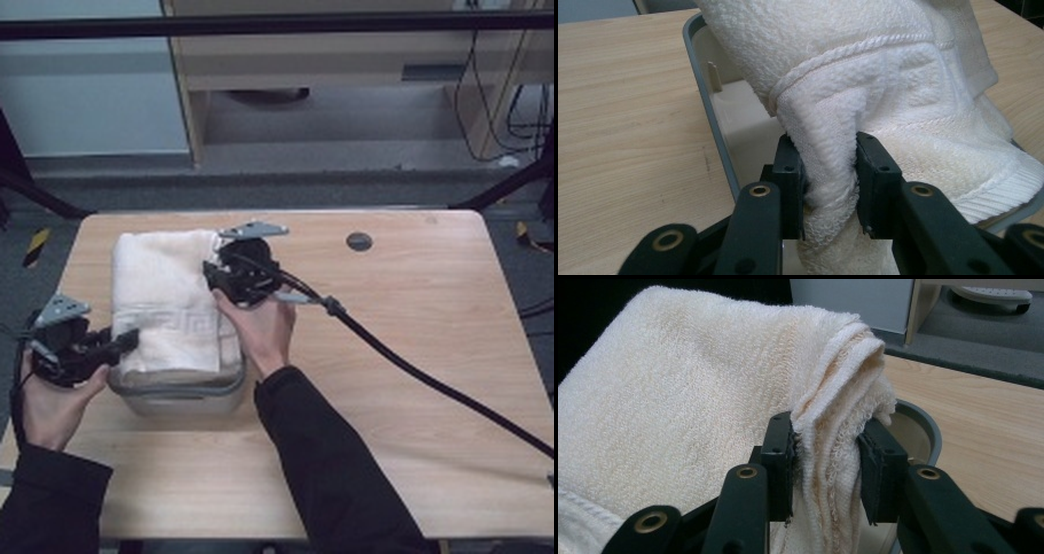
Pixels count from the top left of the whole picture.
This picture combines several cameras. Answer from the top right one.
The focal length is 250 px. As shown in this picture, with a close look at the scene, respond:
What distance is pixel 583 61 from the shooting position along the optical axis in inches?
11.90

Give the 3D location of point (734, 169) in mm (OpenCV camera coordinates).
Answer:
(-63, 30, 238)

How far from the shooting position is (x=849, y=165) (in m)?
0.091

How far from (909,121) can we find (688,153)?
0.207m

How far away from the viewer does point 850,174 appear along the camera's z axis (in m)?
0.090

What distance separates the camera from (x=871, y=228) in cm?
8.1

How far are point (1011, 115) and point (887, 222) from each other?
1.175 ft

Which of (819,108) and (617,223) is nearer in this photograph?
(819,108)

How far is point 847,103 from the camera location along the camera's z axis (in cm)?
9.1

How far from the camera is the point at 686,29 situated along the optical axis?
0.706 ft

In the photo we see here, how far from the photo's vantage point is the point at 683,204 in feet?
0.707

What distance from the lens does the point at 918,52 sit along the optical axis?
0.368 ft

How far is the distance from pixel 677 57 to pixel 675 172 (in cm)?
17.1

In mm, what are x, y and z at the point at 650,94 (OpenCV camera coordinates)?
(-173, -49, 283)

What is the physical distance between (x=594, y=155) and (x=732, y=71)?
15.9 centimetres

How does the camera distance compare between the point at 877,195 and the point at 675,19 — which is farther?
the point at 675,19

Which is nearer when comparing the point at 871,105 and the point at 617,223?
the point at 871,105

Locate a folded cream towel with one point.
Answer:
(879, 75)
